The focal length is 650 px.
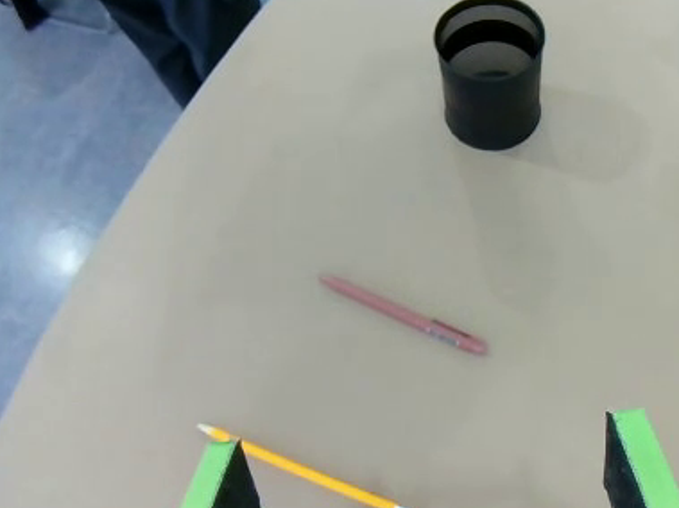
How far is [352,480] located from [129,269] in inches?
10.71

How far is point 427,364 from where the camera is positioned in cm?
47.4

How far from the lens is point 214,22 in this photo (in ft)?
3.784

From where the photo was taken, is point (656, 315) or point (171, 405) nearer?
point (656, 315)

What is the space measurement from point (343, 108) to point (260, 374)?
246 mm

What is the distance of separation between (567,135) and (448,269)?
155 millimetres

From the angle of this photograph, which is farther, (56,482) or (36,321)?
(36,321)

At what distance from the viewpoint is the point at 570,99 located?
52.7 centimetres

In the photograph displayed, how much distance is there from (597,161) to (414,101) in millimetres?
168

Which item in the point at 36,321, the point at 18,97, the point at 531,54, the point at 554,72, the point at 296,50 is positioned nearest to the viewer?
the point at 531,54

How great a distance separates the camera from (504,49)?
0.500m

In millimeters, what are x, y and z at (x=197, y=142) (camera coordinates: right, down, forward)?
(-135, -105, 602)

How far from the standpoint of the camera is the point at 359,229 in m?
0.528

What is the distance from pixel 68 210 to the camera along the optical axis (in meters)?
1.844

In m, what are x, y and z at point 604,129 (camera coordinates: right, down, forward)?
(0.221, -0.106, 0.510)

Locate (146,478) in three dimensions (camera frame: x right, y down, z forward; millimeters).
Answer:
(-160, 180, 492)

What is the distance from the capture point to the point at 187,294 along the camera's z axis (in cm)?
54.4

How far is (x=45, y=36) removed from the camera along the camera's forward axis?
2.205 meters

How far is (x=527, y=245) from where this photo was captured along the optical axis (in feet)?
1.604

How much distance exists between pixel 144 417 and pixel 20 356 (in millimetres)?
1417

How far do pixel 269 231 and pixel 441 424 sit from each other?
0.704 ft

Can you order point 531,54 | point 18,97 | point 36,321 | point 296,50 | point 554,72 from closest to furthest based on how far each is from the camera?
point 531,54 → point 554,72 → point 296,50 → point 36,321 → point 18,97

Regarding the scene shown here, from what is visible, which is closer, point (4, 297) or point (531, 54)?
point (531, 54)
